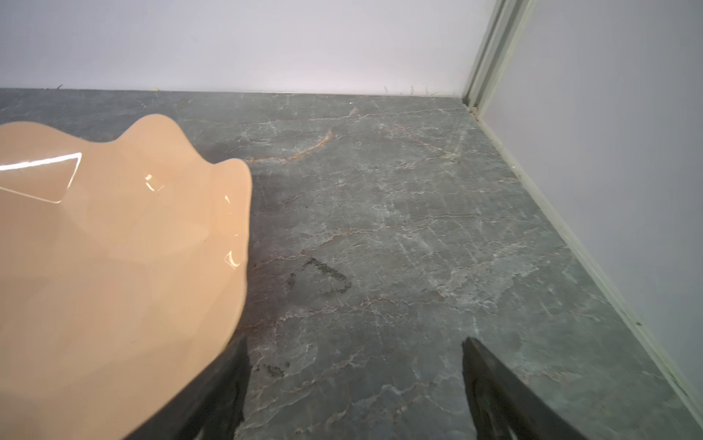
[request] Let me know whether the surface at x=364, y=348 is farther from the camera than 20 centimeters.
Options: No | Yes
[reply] No
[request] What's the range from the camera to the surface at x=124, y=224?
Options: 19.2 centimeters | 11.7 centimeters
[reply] 19.2 centimeters
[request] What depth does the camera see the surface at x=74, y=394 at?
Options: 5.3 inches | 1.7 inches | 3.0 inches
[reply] 5.3 inches
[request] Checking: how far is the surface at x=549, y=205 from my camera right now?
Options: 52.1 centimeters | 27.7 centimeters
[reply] 27.7 centimeters
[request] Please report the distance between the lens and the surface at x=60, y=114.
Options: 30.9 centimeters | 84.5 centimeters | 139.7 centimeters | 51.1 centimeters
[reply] 30.9 centimeters
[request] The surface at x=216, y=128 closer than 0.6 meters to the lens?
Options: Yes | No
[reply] Yes
